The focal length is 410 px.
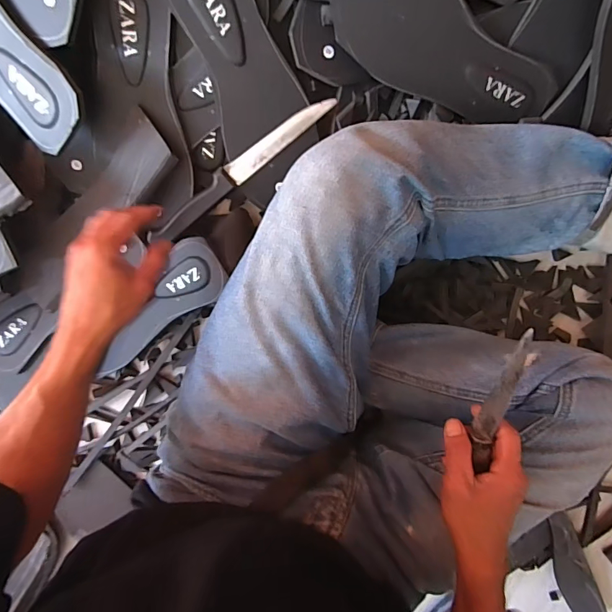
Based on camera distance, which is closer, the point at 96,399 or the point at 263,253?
the point at 263,253

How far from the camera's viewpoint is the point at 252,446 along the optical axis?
1.259ft

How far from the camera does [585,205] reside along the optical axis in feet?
1.362

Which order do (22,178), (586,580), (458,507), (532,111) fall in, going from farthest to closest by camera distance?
(586,580)
(22,178)
(532,111)
(458,507)

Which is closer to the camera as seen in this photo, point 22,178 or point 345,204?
point 345,204

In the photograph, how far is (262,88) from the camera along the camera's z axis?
432mm

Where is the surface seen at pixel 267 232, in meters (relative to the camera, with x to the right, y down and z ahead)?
(-0.031, -0.060, 0.341)

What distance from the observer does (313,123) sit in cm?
45.1

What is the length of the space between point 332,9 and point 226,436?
0.414 m

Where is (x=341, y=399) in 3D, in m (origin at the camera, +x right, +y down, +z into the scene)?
(0.035, 0.089, 0.393)

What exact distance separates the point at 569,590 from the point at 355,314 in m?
0.523

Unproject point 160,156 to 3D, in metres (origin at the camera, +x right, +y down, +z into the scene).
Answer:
(-0.150, -0.155, 0.438)

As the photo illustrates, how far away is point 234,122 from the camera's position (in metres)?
0.444

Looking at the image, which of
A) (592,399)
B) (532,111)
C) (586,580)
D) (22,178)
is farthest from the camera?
(586,580)

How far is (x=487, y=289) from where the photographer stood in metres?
0.504

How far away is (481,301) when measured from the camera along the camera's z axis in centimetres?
50.4

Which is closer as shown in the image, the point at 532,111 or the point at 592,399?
the point at 592,399

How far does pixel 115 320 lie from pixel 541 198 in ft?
1.348

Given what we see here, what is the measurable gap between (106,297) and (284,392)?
175mm

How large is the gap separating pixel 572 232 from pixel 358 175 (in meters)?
0.264

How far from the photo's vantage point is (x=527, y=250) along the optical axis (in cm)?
44.4

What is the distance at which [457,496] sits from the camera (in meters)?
0.347

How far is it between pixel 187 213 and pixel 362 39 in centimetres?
25.4
